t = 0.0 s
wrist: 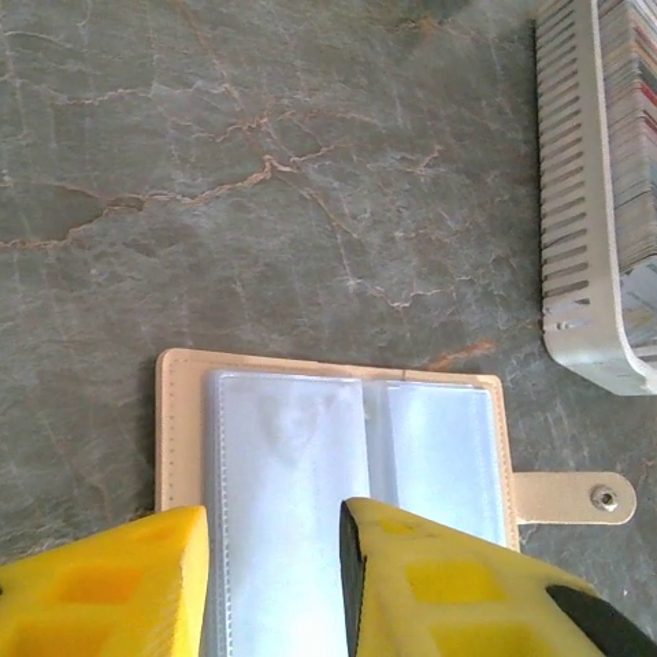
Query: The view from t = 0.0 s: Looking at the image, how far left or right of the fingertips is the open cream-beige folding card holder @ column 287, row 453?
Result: Right by 0.4 cm.
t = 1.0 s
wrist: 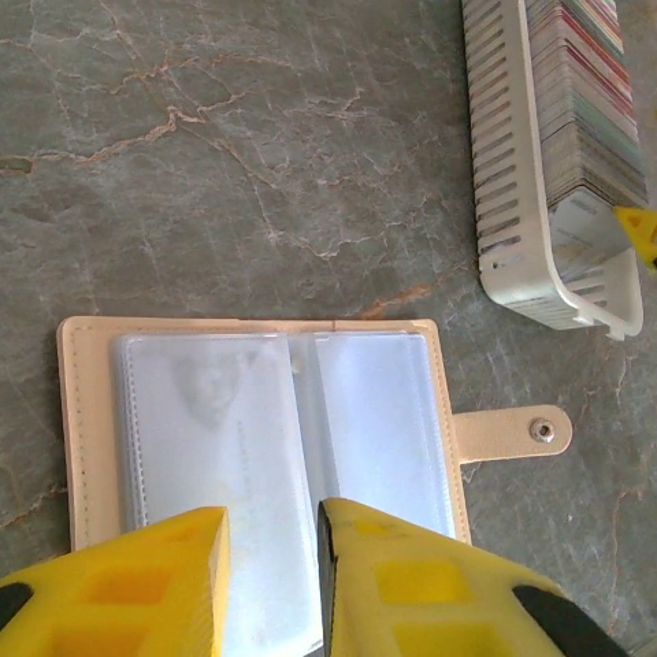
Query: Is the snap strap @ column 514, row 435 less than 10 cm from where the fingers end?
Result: No.
